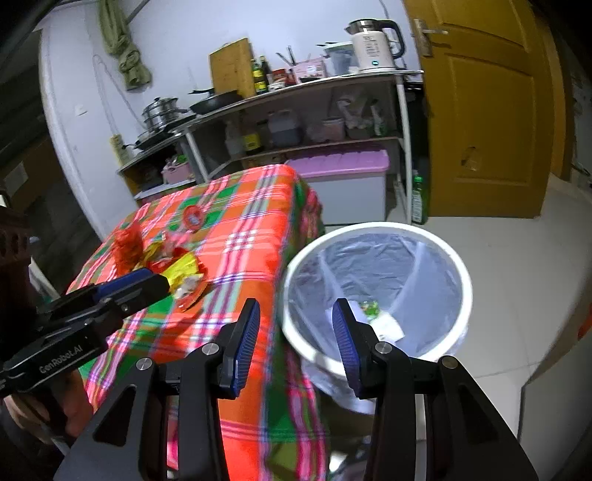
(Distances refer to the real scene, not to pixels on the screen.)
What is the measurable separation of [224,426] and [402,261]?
13.22 inches

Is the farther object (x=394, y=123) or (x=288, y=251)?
(x=394, y=123)

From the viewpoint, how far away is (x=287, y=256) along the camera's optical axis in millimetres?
316

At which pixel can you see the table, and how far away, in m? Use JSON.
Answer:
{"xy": [255, 222], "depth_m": 0.344}

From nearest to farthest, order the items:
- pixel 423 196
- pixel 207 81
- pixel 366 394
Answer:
pixel 366 394, pixel 423 196, pixel 207 81

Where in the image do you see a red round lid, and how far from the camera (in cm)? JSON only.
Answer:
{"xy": [193, 215], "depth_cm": 37.7}

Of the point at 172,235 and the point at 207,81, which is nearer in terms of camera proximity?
the point at 172,235

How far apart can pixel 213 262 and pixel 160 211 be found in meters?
0.381

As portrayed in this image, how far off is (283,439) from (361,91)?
1.184 m

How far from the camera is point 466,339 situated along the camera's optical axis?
544 mm

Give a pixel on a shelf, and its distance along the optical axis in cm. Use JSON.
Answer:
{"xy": [296, 89], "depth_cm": 75.5}

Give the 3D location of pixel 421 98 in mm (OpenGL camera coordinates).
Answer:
(671, 795, -868)

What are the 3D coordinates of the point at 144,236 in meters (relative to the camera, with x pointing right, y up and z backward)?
(-0.345, 0.028, -0.442)

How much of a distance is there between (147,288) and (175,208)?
44.3 centimetres

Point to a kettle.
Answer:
(374,46)

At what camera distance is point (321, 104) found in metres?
1.125

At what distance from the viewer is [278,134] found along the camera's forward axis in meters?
1.156

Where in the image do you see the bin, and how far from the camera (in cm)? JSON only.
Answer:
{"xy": [459, 266], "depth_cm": 22.9}

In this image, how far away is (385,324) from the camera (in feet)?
1.233

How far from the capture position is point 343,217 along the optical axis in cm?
112.4

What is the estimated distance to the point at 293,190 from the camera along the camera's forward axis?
456mm

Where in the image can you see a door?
[488,111]

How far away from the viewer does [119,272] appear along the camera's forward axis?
0.885 feet
